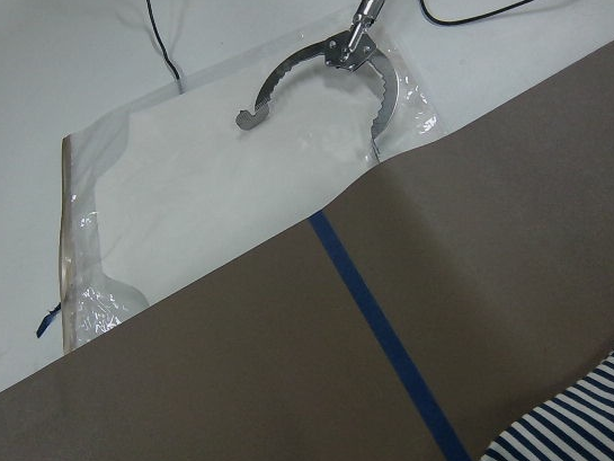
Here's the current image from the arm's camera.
<question>Give the depth of the spot at pixel column 37, row 78 relative to the camera. Write numbers in words.</question>
<answer>sixty-five centimetres</answer>
<question>How much is the distance from the spot at pixel column 416, row 195 to the spot at pixel column 410, row 311? Write numbers in words.</question>
<answer>seven centimetres</answer>
<question>Is the spot at pixel column 345, row 265 out past 54 centimetres from the camera?</question>
<answer>no</answer>
<question>I'd like the distance from the camera to the spot at pixel column 416, row 195. Write numbers in words.</question>
<answer>thirty-one centimetres</answer>
<question>What's the as-the-crow-flies distance from the spot at pixel column 345, row 265 to the spot at pixel column 491, row 232? Write numbers in words.</question>
<answer>eight centimetres</answer>
